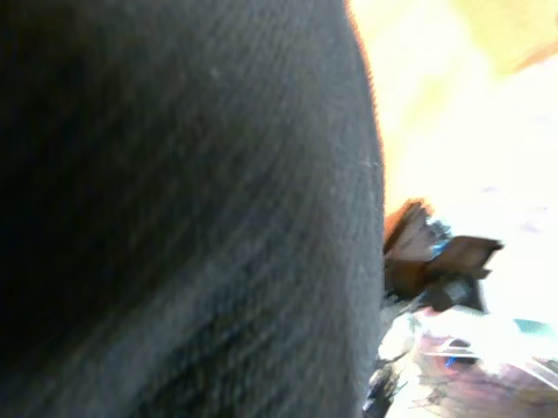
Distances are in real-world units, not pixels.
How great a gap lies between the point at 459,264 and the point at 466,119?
43.9 centimetres

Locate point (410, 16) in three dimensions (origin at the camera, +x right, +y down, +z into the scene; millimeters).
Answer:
(236, -347, 699)

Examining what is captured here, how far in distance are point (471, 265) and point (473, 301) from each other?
3.8 centimetres

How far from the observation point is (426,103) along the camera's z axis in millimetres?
696

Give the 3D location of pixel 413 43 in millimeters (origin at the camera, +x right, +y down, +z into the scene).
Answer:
(239, -297, 695)

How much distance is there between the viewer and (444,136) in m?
0.716

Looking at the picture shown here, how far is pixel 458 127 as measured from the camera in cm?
74.4

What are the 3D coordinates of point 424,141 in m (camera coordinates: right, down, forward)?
(0.254, -0.119, 0.683)

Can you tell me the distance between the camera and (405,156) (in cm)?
65.1

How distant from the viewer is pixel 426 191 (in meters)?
0.668

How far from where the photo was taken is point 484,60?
0.806 m

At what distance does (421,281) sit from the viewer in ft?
1.452

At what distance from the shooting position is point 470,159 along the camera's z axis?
756 mm

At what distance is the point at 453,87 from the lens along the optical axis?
0.746 metres
